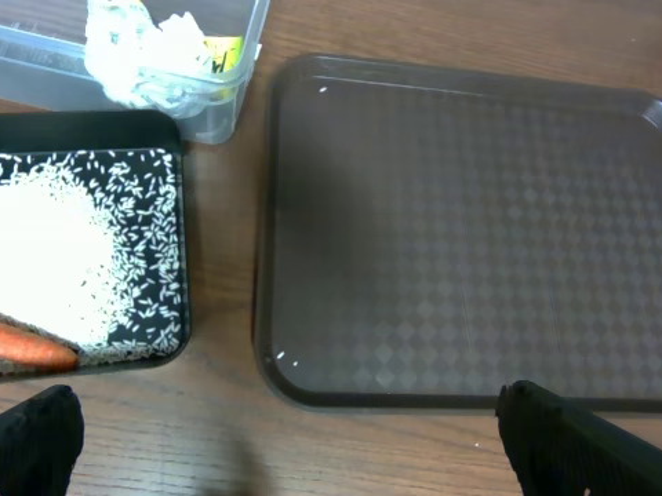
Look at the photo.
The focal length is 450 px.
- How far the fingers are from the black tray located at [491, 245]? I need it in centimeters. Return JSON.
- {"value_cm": 33.0}
